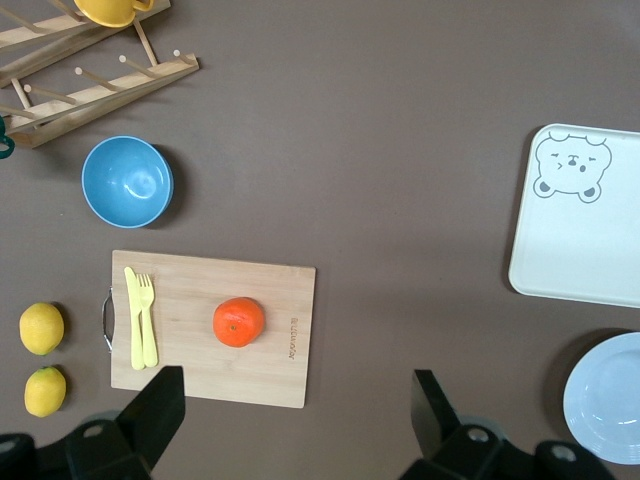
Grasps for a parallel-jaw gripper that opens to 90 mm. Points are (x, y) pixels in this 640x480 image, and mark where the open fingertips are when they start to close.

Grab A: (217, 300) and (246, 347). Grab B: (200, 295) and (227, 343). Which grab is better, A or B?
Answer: A

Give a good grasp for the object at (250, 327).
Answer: [[215, 303], [262, 337]]

